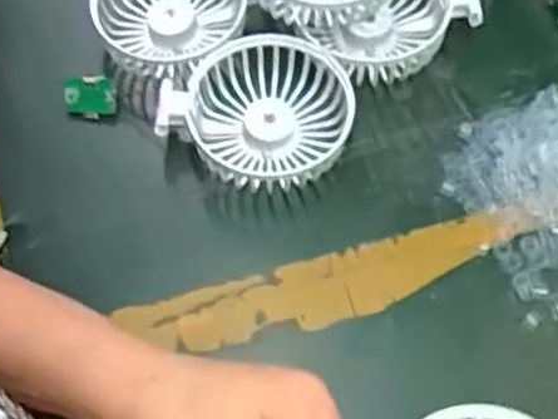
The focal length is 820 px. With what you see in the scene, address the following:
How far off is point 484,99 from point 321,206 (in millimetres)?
114

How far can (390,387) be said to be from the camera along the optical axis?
1.364 ft

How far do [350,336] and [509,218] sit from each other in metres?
0.11

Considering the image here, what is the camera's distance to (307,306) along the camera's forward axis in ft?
1.41

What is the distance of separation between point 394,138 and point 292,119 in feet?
0.20

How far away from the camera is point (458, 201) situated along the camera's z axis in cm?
45.4

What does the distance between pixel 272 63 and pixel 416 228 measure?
126 mm

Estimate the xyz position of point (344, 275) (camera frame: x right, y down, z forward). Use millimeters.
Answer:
(34, 35, 438)

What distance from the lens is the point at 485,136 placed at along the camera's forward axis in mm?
469

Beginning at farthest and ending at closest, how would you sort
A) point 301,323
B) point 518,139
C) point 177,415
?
point 518,139 → point 301,323 → point 177,415

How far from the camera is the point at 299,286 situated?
43.2 cm

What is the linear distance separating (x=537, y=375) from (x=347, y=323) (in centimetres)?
9.6

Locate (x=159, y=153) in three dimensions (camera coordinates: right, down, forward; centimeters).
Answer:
(-7.1, -3.3, 48.7)

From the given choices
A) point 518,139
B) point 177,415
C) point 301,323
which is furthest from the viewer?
point 518,139

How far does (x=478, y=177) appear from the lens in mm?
456

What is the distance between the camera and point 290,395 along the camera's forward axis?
0.32 metres

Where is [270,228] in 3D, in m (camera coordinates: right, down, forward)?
(-0.005, 0.011, 0.475)

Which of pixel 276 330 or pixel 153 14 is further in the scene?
pixel 153 14

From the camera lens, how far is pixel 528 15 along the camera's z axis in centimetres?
51.9

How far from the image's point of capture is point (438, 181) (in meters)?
0.46

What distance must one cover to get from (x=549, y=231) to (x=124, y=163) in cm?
24.1

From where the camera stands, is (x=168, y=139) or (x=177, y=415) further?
(x=168, y=139)
